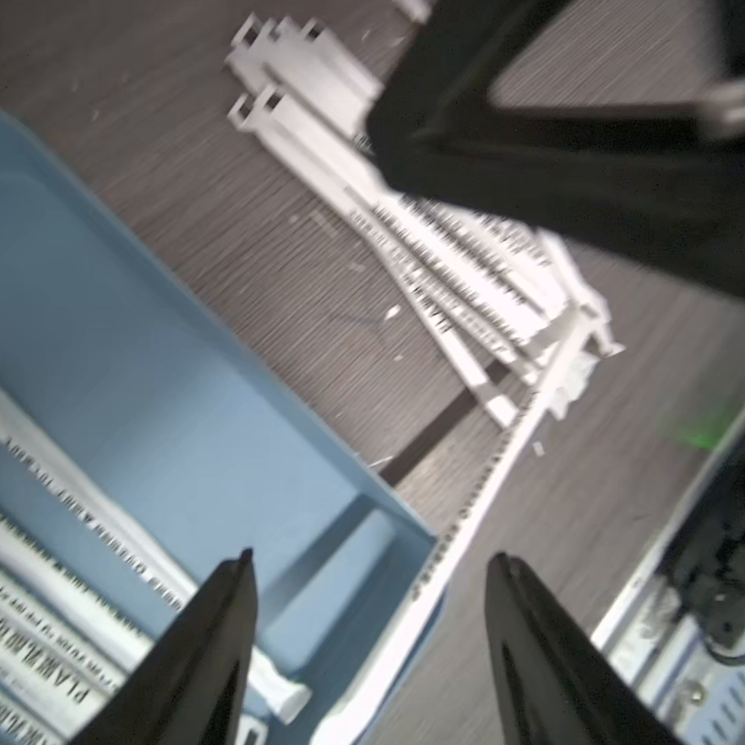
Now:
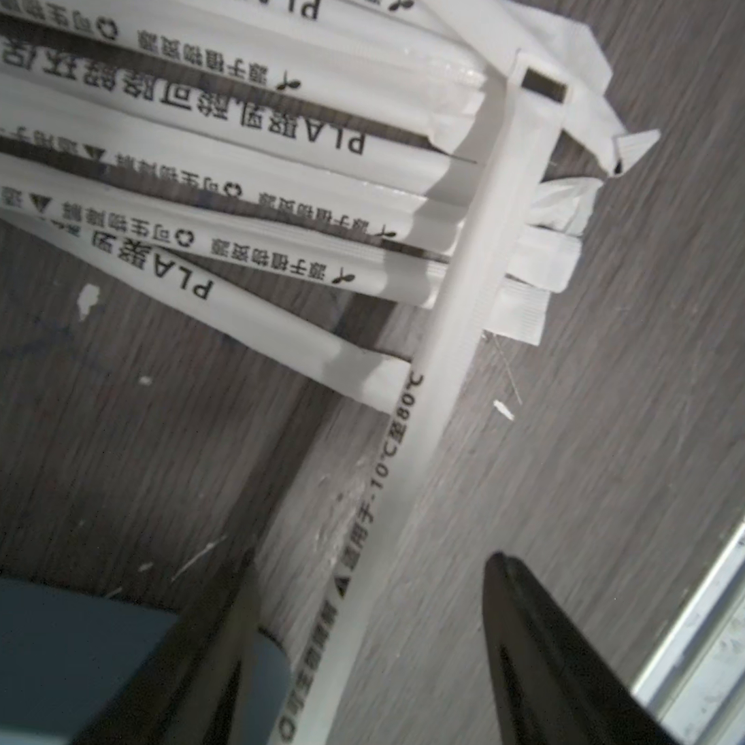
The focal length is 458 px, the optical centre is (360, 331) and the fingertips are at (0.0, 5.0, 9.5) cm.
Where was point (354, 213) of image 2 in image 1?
[511, 325]
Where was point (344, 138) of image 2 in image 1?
[516, 298]
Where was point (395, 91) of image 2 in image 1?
[538, 290]
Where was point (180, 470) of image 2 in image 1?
[393, 409]
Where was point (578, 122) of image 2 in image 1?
[599, 330]
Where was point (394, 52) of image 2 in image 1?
[540, 278]
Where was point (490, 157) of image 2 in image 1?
[565, 331]
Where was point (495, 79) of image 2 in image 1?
[571, 302]
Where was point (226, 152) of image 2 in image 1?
[477, 282]
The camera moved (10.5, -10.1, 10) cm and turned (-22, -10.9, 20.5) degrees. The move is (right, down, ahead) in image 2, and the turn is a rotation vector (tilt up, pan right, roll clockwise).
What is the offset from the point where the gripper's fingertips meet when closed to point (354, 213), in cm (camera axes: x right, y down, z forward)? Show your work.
Match in image 1: (511, 325)
Lens distortion: small
Without the rotation = (511, 325) rotated by (22, 10.9, -20.5) degrees = (589, 48)
Parallax in x = 589 − 354 = 235 px
Pixels from centre = 589 − 360 = 229 px
Depth = (focal length × move right − pixels from centre × move ahead) / parallax = (458 × 10.5 − 229 × 10) / 235 = (4809 − 2290) / 235 = 2519 / 235 = 10.7 cm
Right of the camera ≈ -0.1 cm
Down from the camera ≈ -2.6 cm
From the fingertips = (right, down, depth) − fingertips = (-0.1, -2.6, 10.7) − (0.0, 5.0, 9.5) = (-0.1, -7.6, 1.2) cm
Between the fingers? no
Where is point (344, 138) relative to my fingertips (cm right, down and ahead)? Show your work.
Match in image 1: (516, 298)
Lens distortion: small
Without the rotation = (516, 298) rotated by (22, 10.9, -20.5) degrees = (588, 9)
Parallax in x = 588 − 344 = 244 px
Pixels from centre = 588 − 360 = 228 px
Depth = (focal length × move right − pixels from centre × move ahead) / parallax = (458 × 10.5 − 228 × 10) / 244 = (4809 − 2280) / 244 = 2529 / 244 = 10.4 cm
Right of the camera ≈ -0.4 cm
Down from the camera ≈ -4.1 cm
From the fingertips = (right, down, depth) − fingertips = (-0.4, -4.1, 10.4) − (0.0, 5.0, 9.5) = (-0.4, -9.1, 0.9) cm
Between the fingers? no
